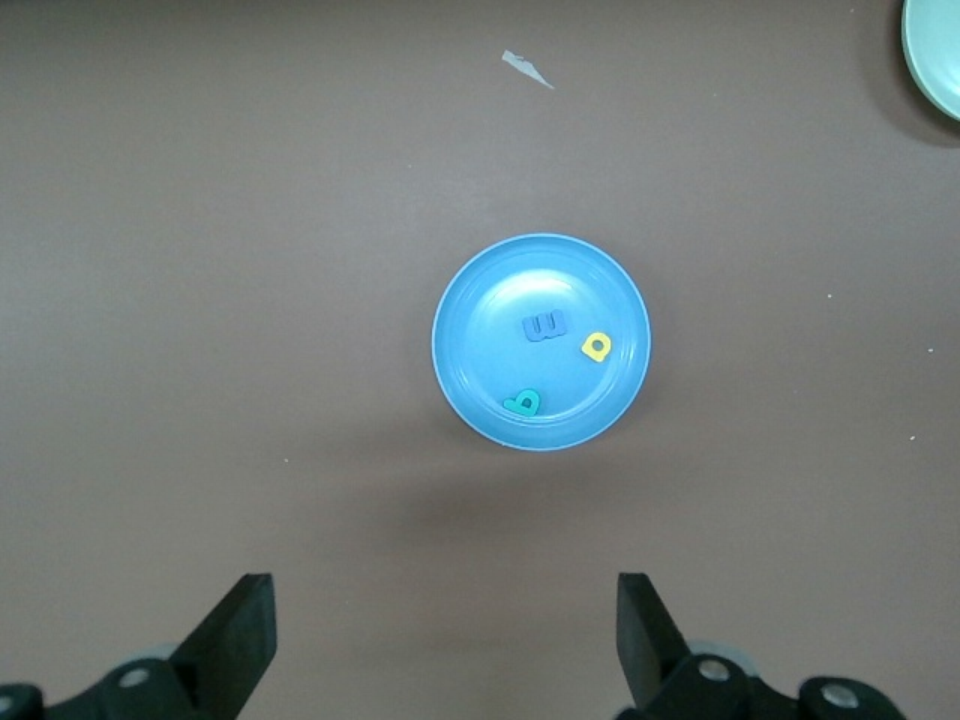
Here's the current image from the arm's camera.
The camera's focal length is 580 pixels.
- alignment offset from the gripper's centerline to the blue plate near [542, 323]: right: 6 cm, up: 7 cm
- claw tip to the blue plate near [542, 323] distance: 40 cm
